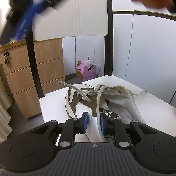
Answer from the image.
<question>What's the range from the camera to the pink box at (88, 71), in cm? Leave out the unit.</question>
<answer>85.7</answer>
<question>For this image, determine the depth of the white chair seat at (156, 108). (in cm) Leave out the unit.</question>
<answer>26.6</answer>
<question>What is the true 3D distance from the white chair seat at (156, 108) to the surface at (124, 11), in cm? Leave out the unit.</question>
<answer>59.0</answer>
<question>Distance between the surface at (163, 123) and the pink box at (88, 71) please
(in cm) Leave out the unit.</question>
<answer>71.7</answer>
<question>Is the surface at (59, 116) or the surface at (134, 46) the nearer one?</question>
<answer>surface at (59, 116)</answer>
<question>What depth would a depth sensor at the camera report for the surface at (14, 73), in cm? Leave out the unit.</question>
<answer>49.1</answer>
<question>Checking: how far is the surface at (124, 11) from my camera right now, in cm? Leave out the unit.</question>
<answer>47.5</answer>
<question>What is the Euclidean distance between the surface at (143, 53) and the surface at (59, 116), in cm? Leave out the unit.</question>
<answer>53.6</answer>
